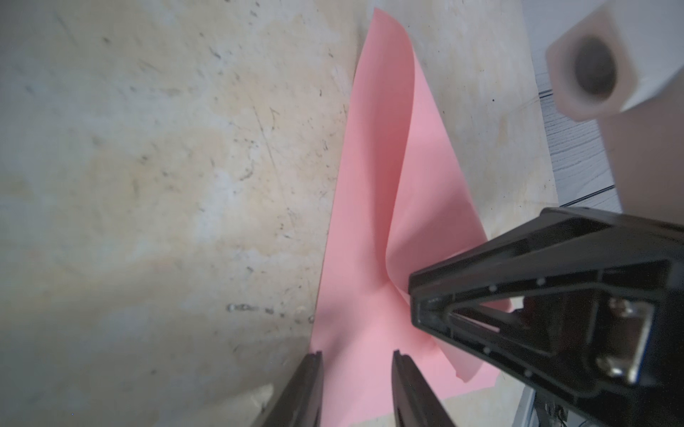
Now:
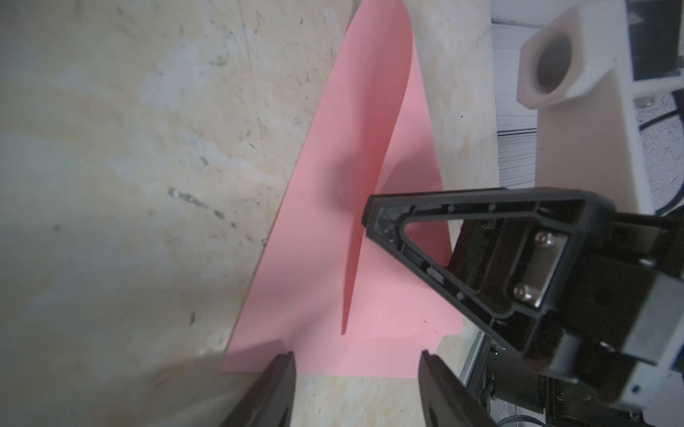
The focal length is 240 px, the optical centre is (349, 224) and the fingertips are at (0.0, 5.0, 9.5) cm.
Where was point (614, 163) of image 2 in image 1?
out of view
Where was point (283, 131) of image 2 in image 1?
[311, 209]
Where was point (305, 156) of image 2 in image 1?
[334, 223]
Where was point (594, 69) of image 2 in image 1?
[655, 76]
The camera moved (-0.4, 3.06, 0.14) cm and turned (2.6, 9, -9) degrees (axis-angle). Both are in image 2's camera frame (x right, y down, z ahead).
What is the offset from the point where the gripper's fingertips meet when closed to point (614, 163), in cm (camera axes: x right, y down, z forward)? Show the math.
Match in image 1: out of view, so can't triangulate
Depth ≈ 9.5 cm
Right of the camera = (x − centre x) × depth ÷ focal length = (614 − 349) × 9.5 ÷ 240 = 10.5 cm
Down from the camera = (y − centre y) × depth ÷ focal length = (163 − 224) × 9.5 ÷ 240 = -2.4 cm
From the fingertips = (right, down, depth) − fingertips = (10.5, -2.4, 9.5) − (0.0, 5.0, 9.5) = (10.5, -7.4, 0.0) cm
Between the fingers? no
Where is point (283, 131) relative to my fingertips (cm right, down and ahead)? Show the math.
Match in image 1: (311, 209)
Lens distortion: small
With the camera's turn undone = (311, 209) rotated by (-2.6, -9, 9) degrees = (273, 211)
Shift in y = 211 − 131 = 80 px
Pixels from centre = 211 − 224 = -13 px
Depth = (focal length × move down − pixels from centre × move ahead) ÷ shift = (240 × 3.06 − (-13) × 0.14) ÷ 80 = (734.4 − (-1.82)) ÷ 80 = 736.22 ÷ 80 = 9.2 cm
Right of the camera ≈ -2.5 cm
Down from the camera ≈ -3.4 cm
From the fingertips = (right, down, depth) − fingertips = (-2.5, -3.4, 9.2) − (0.0, 5.0, 9.5) = (-2.5, -8.4, -0.3) cm
Between the fingers? no
